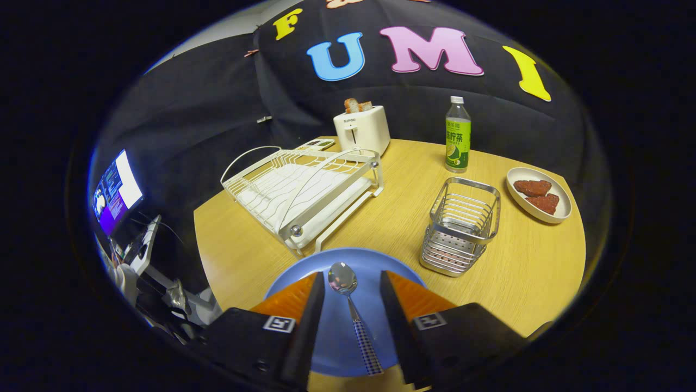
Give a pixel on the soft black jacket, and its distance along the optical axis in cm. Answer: I can't answer that: there isn't a soft black jacket in the photo.
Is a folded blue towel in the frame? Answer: nope
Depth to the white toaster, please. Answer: 44.4 centimeters
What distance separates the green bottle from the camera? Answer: 32.6 centimeters
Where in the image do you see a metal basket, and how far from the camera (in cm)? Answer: x=461, y=225, 24.6 centimeters
